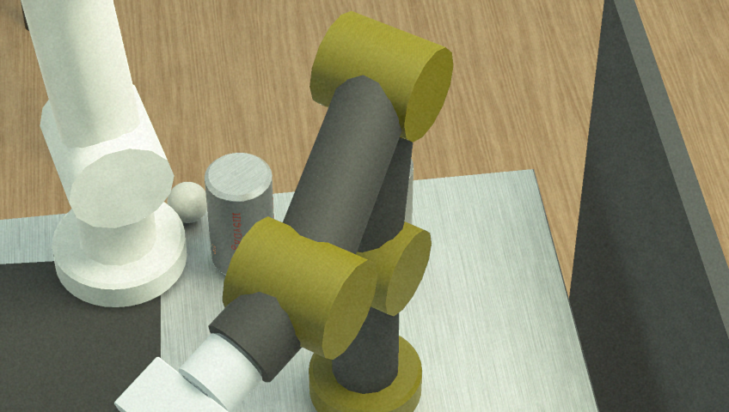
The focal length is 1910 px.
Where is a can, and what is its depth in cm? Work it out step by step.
Pixel: (235, 202)
Opposite edges: (208, 215), (273, 209)
Size in pixels = sqrt((273 - 208)^2 + (215 - 209)^2) = 65 px
Physical size: about 6.4 cm
Depth = focal length * physical size / size in pixels = 1910 * 6.4 / 65 = 188.1 cm
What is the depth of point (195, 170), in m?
3.07
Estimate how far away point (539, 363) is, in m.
1.86
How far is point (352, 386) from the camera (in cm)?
178.8
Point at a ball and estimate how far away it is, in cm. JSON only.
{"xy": [188, 202], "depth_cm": 195.9}
